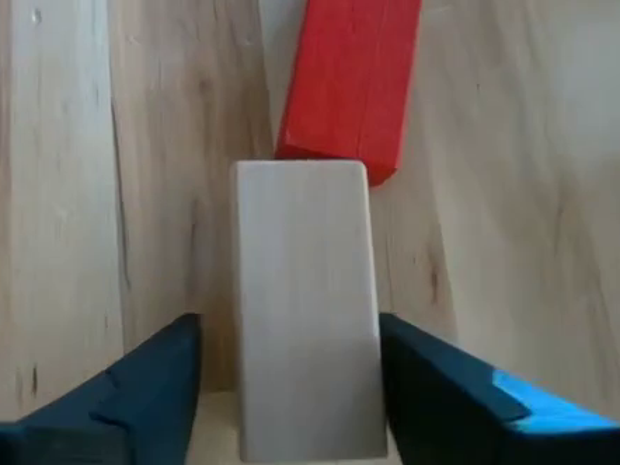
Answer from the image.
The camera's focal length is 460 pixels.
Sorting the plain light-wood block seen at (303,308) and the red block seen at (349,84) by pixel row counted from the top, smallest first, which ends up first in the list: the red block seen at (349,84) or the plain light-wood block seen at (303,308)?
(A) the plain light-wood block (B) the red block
(B) the red block
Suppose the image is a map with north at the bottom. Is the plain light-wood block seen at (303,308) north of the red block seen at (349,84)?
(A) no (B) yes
(B) yes
